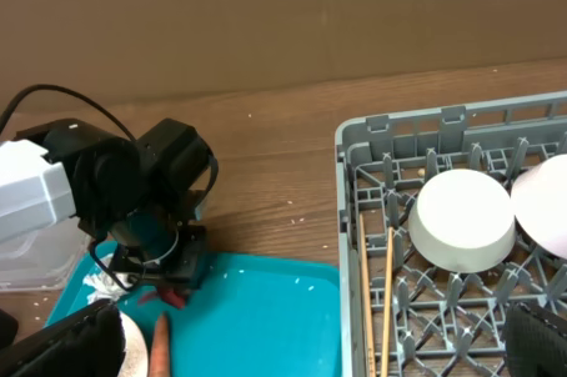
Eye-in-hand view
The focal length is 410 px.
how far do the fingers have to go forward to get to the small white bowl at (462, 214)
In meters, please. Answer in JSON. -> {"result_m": 0.301}
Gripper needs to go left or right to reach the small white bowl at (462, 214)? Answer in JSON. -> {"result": "right"}
